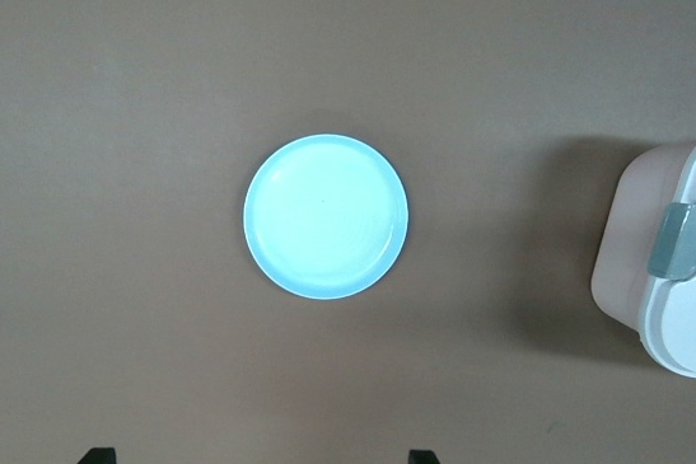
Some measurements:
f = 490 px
the blue plate width ... 18.6 cm.
the blue plate depth value ... 56.7 cm.
